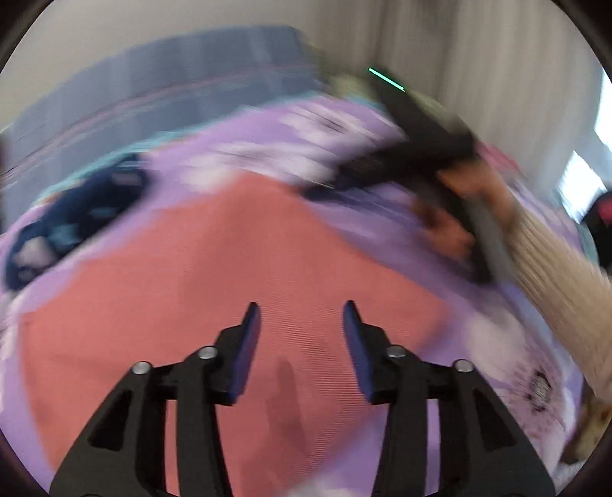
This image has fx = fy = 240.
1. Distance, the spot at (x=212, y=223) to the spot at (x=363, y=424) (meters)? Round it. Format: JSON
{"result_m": 0.23}
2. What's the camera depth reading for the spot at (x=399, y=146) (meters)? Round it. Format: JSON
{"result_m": 0.16}
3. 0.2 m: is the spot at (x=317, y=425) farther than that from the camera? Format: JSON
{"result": false}
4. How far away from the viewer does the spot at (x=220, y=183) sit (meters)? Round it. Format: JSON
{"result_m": 0.29}
